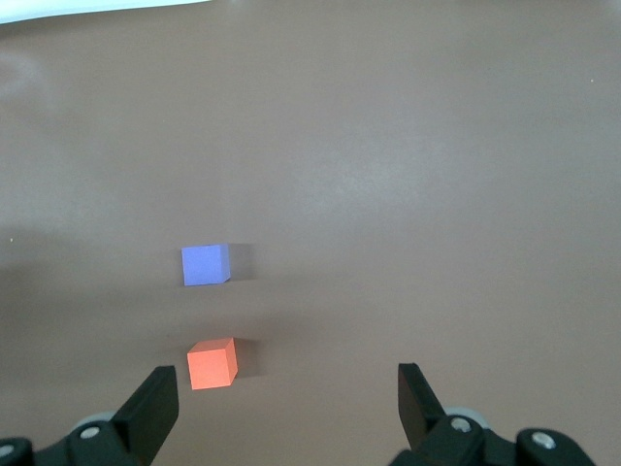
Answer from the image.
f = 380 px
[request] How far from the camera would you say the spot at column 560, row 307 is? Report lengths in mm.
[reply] 645 mm.
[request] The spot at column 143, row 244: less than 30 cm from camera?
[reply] No.
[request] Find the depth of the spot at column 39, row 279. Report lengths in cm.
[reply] 64.1 cm.
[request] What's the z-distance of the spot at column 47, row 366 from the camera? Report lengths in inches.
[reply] 25.6 in.
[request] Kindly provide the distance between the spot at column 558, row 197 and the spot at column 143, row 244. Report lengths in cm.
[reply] 71.4 cm.
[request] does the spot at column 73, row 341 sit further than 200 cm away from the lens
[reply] No.
